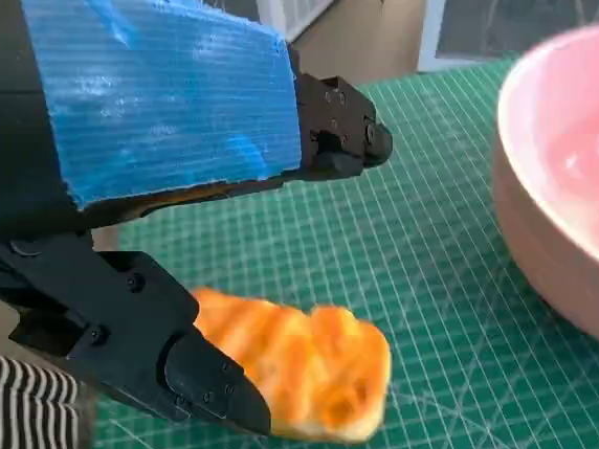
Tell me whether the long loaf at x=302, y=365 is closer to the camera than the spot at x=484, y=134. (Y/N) Y
